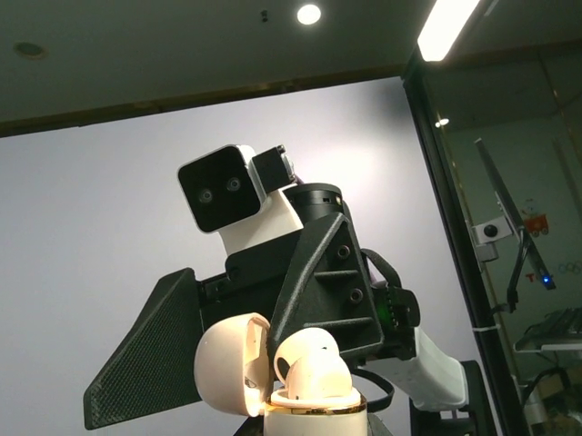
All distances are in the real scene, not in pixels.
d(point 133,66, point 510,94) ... 2.57 m.
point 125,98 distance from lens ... 2.62 m.
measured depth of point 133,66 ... 2.36 m.
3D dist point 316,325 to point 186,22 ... 2.33 m.
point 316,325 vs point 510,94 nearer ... Point 316,325.
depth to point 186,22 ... 2.13 m.
